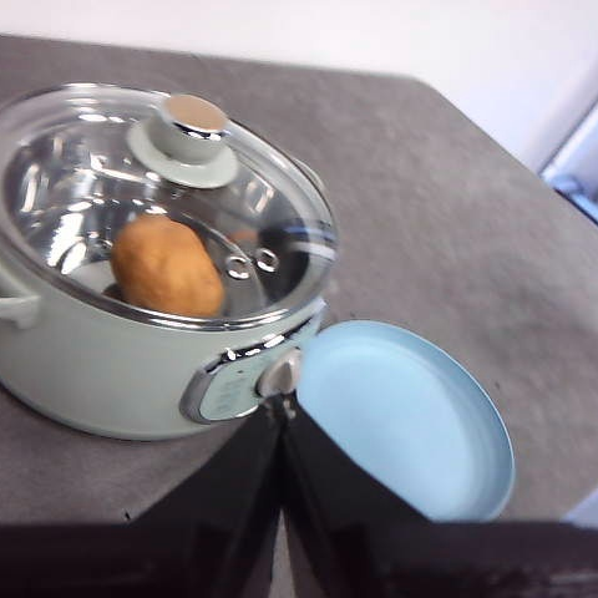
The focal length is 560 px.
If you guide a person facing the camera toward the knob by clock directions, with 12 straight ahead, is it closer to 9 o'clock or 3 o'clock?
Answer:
3 o'clock.
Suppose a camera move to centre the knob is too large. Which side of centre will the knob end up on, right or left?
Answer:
Right.
